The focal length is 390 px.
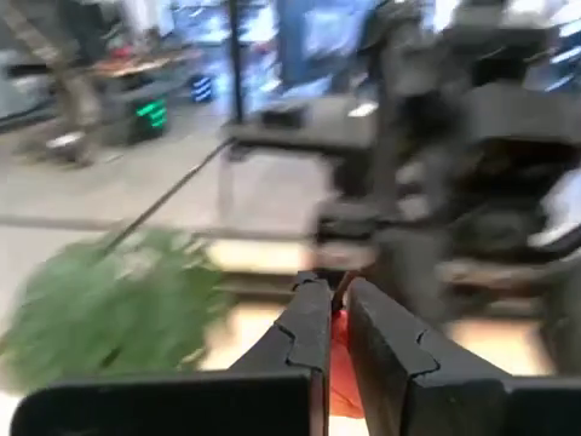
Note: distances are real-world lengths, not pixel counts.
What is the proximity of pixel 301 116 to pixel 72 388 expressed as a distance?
1.06 metres

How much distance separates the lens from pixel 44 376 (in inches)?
11.62

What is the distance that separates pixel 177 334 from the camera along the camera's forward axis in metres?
0.32

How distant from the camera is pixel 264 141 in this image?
3.383 ft

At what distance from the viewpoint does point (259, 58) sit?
3.290ft

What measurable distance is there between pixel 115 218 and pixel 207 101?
313.7 centimetres

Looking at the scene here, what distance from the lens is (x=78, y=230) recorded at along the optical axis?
106.64 inches

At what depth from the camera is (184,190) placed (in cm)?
326.4

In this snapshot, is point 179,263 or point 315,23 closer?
point 179,263

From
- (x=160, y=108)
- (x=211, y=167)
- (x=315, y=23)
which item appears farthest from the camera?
(x=160, y=108)

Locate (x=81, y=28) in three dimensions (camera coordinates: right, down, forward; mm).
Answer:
(-2260, -2052, 4281)

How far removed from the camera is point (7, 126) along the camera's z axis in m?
4.90

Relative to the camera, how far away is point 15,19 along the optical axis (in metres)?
3.87

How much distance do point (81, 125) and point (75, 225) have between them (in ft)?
6.72

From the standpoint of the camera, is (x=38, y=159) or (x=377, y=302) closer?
(x=377, y=302)

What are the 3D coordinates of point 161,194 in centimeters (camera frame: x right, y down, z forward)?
(-105.3, -19.3, 323.2)

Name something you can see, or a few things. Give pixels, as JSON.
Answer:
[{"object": "tiny orange fruit", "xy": [338, 355]}]

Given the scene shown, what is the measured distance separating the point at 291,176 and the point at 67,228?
1777mm
